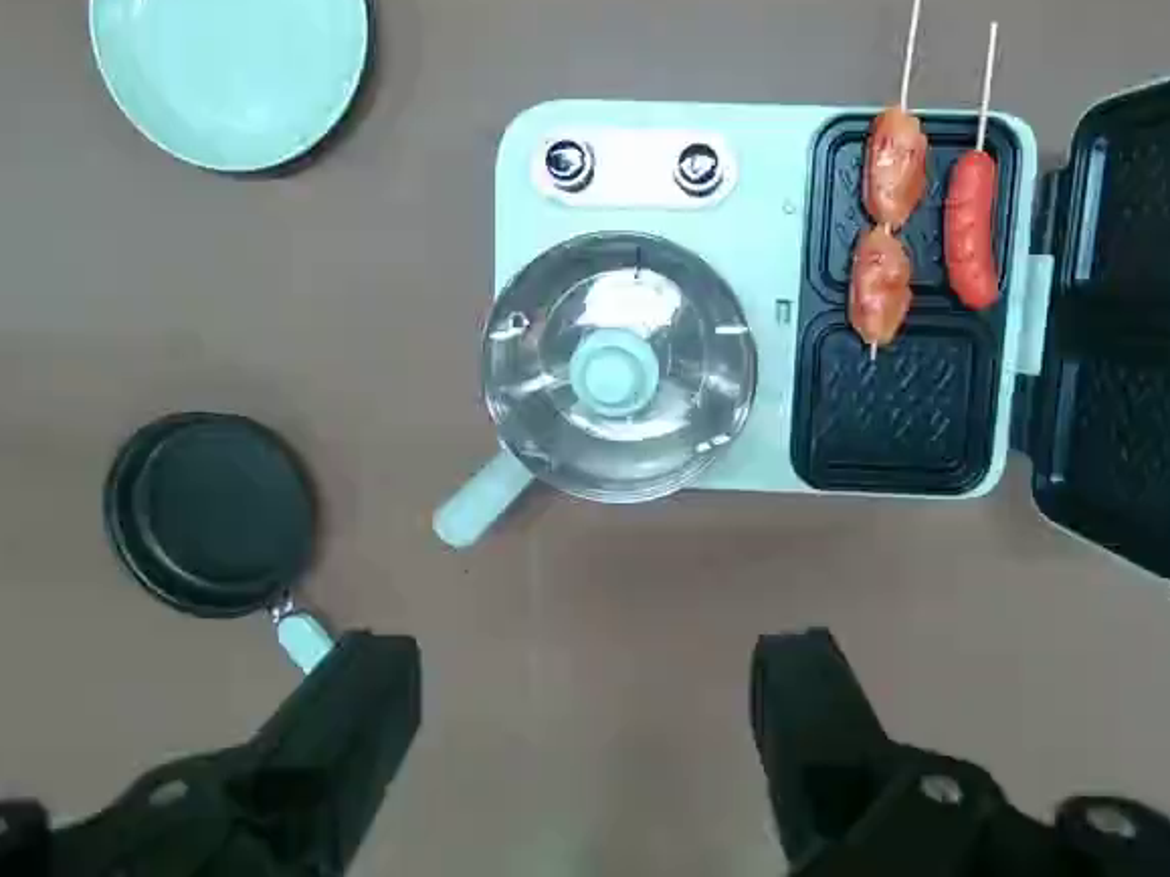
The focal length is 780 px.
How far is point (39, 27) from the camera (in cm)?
56.7
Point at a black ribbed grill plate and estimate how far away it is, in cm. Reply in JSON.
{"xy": [908, 395], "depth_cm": 52.8}
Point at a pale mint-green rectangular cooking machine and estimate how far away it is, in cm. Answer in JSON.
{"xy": [766, 302], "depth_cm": 52.2}
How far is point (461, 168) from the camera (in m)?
0.57
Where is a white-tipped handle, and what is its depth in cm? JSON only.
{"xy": [304, 639], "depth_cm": 60.2}
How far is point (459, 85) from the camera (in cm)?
56.1
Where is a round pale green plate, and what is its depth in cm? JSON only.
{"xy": [233, 33], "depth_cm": 55.5}
